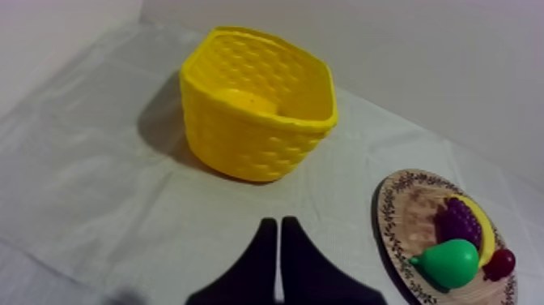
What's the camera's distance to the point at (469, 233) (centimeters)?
The distance from the camera to the point at (469, 233) comes out to 39.0 cm.
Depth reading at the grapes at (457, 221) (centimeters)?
The distance between the lens and the grapes at (457, 221) is 41.2 cm.
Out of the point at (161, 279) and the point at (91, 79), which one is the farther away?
Between the point at (161, 279) and the point at (91, 79), the one lying at greater depth is the point at (91, 79).
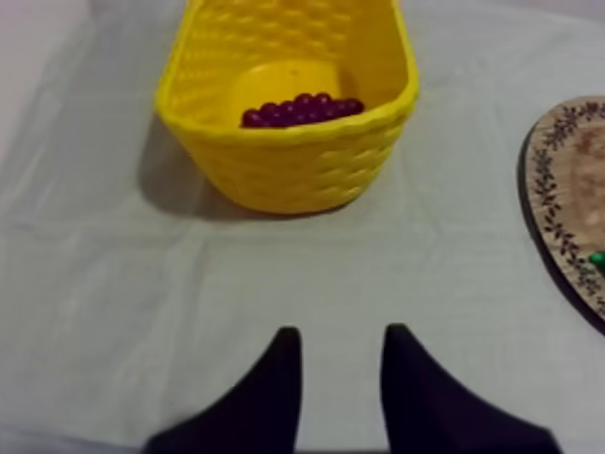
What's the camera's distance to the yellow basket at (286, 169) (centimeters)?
The distance from the camera to the yellow basket at (286, 169) comes out to 32.0 cm.
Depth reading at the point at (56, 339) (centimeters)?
The distance between the lens and the point at (56, 339) is 34.1 cm.
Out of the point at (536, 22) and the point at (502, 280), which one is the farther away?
Between the point at (536, 22) and the point at (502, 280), the one lying at greater depth is the point at (536, 22).
